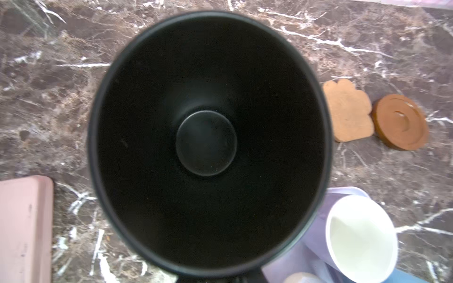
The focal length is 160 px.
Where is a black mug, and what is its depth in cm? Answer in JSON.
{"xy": [211, 142], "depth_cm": 14.5}
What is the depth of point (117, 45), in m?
0.308
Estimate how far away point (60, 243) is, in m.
0.230
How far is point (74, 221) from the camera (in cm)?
23.8
